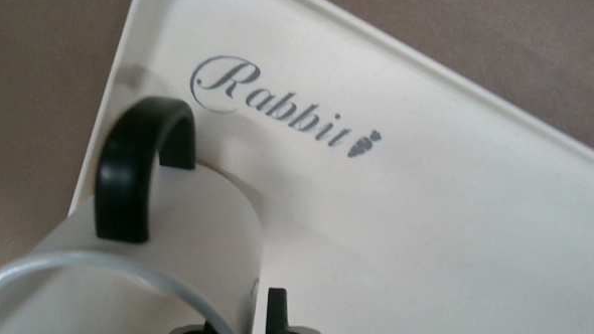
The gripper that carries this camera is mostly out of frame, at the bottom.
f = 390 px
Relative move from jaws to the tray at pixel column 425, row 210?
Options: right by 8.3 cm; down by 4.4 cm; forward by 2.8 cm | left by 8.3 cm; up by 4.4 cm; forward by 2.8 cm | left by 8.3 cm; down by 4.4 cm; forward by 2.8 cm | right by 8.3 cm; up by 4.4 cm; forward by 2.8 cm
right by 8.3 cm; up by 4.4 cm; forward by 2.8 cm
